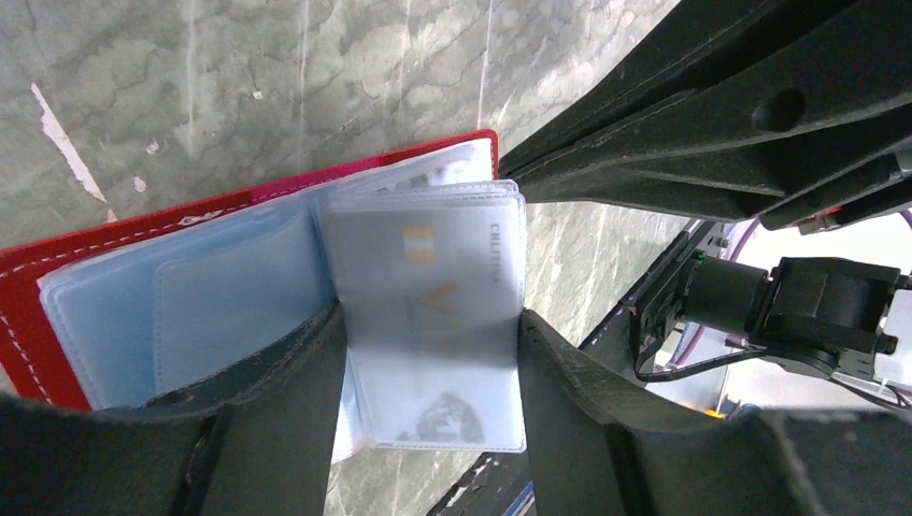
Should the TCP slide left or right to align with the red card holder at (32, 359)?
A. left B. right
A.
